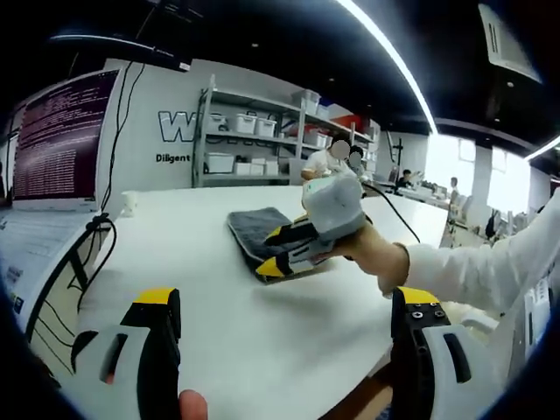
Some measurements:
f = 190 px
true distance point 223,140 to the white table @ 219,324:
290.5 centimetres
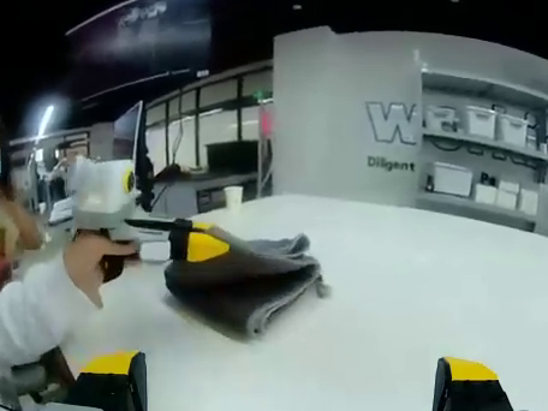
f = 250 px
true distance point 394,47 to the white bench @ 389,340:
308.1 centimetres
